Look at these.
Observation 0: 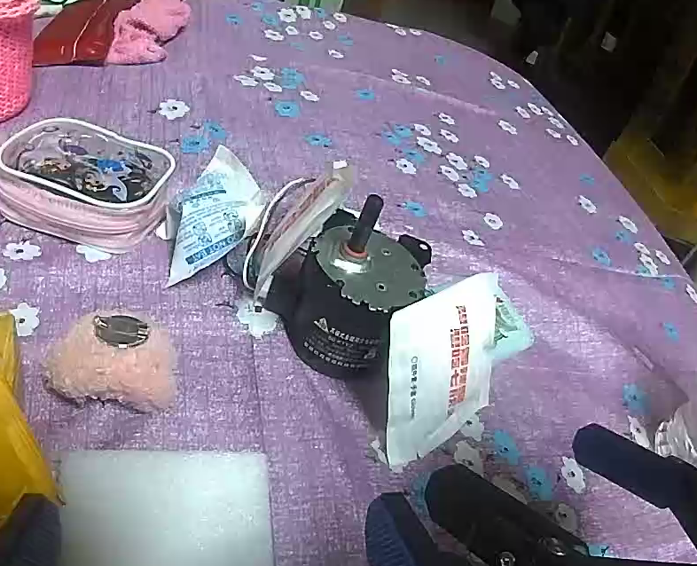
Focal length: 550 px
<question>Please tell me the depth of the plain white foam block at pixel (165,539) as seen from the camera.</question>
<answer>Roughly 16.3 cm.</answer>
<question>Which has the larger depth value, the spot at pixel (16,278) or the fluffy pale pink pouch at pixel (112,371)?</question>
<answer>The spot at pixel (16,278) is further away.</answer>
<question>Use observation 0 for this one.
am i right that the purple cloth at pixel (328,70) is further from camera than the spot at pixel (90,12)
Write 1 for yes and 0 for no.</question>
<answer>1</answer>
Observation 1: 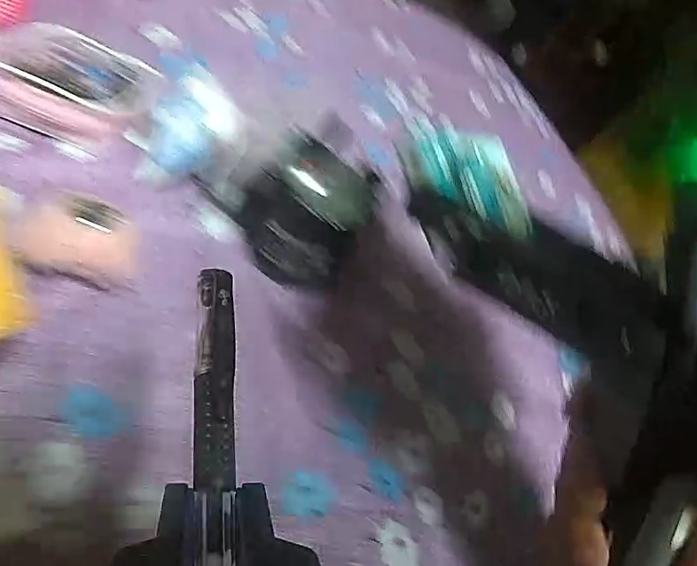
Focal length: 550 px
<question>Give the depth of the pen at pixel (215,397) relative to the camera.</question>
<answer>Somewhere near 12.6 cm.</answer>
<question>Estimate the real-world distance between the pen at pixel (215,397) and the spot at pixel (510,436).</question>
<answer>22.8 cm or so.</answer>
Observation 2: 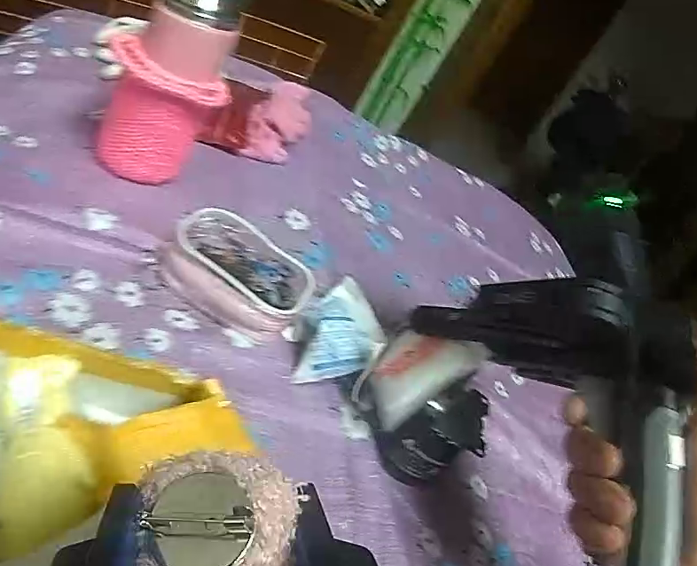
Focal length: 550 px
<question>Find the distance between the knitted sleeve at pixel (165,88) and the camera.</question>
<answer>About 35.4 cm from the camera.</answer>
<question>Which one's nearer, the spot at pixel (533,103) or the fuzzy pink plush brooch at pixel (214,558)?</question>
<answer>It's the fuzzy pink plush brooch at pixel (214,558).</answer>
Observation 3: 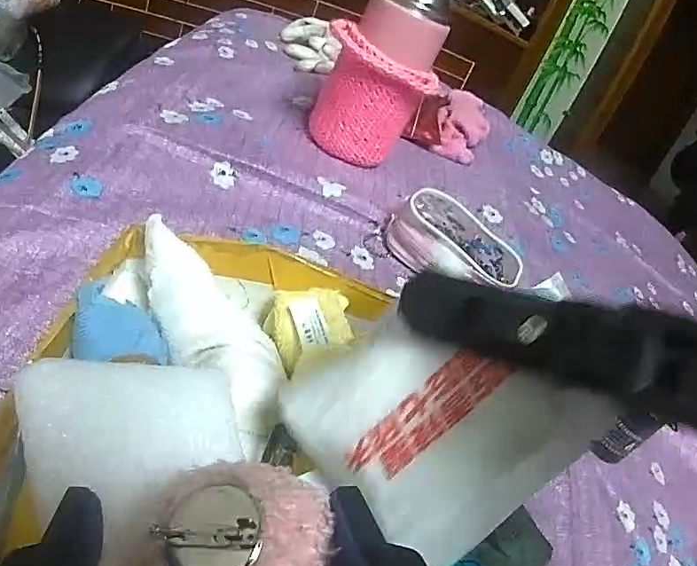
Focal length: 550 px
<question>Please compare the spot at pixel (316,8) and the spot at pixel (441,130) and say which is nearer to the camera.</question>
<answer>The nearer one is the spot at pixel (441,130).</answer>
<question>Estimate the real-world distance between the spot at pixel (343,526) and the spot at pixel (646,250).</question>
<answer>Roughly 76.2 cm in a straight line.</answer>
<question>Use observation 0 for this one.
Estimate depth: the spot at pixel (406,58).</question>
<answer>Its depth is about 65.0 cm.</answer>
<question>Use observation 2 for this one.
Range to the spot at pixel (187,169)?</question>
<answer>It's about 46.1 cm away.</answer>
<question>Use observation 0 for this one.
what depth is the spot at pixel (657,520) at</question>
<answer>27.9 cm.</answer>
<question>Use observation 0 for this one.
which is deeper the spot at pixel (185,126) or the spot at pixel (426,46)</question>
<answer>the spot at pixel (426,46)</answer>
